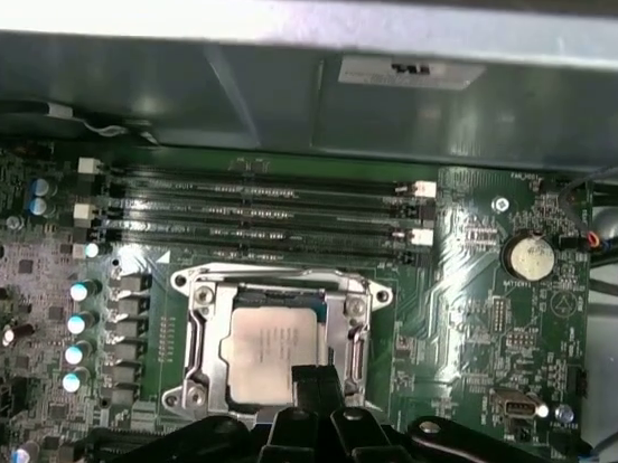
> If someone looked at this image through the back of the sheet, on which side of the open metal-framed socket would they see the coin battery at (528, 255), left or right?
Left.
> Suppose a robot drags the open metal-framed socket a little to the right. Relative to the image, is that away from the centre or toward the centre?
Toward the centre.
> In a mirrored copy of this image, which would be further right, the coin battery at (528, 255) or the cpu?
The cpu.
